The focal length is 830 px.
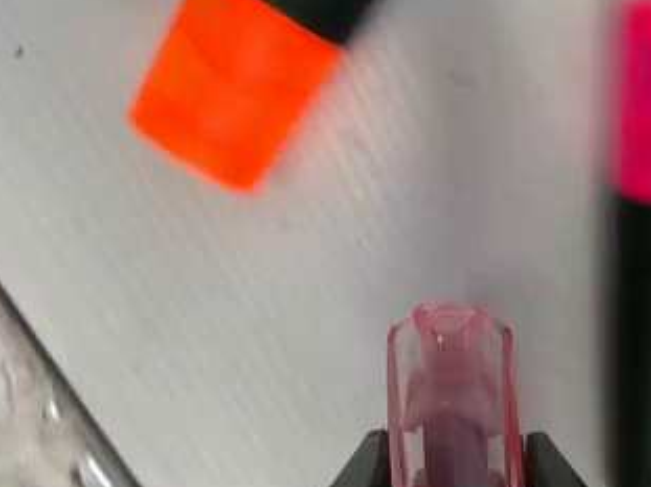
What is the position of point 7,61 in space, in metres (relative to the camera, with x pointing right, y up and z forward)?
(-0.057, 0.033, 0.168)

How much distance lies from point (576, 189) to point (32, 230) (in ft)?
0.357

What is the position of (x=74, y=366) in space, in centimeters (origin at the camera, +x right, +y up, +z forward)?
(-5.4, -2.7, 18.9)

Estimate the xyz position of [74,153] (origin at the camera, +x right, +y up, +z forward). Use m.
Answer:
(-0.047, 0.017, 0.171)

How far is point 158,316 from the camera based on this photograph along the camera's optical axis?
7.09 inches

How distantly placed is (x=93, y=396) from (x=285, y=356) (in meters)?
0.046

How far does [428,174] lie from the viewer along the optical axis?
0.512 feet

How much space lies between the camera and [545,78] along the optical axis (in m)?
0.145

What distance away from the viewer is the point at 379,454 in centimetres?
12.7

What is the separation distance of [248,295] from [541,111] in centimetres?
6.9

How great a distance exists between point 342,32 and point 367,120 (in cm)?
2.1

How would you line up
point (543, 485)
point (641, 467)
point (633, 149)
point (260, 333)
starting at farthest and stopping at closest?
1. point (260, 333)
2. point (641, 467)
3. point (633, 149)
4. point (543, 485)

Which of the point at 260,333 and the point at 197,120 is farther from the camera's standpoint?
the point at 260,333

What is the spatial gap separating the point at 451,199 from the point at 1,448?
0.118 meters

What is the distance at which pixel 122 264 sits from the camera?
17.7 centimetres

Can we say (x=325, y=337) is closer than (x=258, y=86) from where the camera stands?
No

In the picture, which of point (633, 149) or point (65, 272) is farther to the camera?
point (65, 272)

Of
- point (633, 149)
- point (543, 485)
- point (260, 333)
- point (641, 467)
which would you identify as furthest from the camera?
point (260, 333)

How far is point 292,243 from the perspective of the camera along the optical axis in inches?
6.58

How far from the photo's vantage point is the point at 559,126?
147mm

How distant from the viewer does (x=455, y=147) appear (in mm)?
153

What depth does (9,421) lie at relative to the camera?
19.3cm

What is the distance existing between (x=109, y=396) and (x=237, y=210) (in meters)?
0.056
